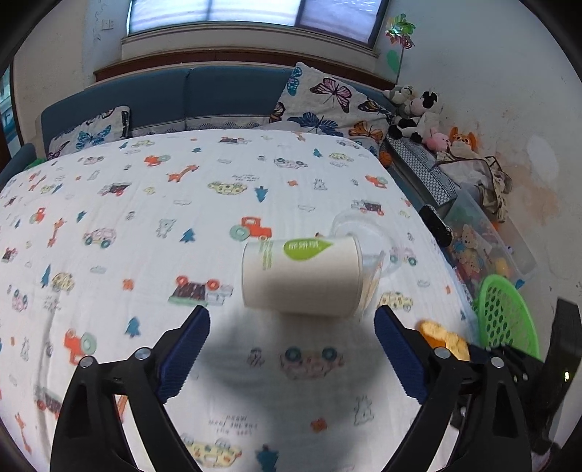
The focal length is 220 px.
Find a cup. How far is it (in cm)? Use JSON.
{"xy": [302, 277], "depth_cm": 14.9}
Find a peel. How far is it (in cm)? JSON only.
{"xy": [442, 339], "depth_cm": 16.9}
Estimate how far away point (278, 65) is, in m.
0.949
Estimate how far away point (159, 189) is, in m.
0.251
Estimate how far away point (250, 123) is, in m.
0.971
